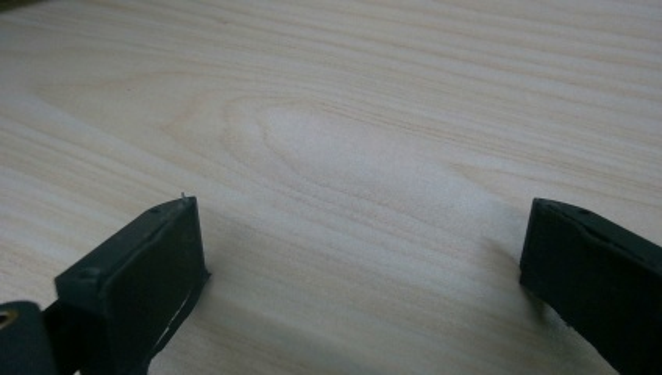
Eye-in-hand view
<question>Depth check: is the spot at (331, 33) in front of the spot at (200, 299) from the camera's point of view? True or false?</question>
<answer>false</answer>
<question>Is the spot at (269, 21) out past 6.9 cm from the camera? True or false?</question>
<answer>true</answer>
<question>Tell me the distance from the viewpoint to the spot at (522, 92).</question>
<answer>about 12.8 cm</answer>
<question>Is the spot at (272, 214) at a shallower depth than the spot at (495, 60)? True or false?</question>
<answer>true</answer>
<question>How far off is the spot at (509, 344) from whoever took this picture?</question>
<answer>about 8.8 cm</answer>
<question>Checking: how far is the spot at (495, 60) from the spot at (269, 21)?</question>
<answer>about 9.7 cm</answer>
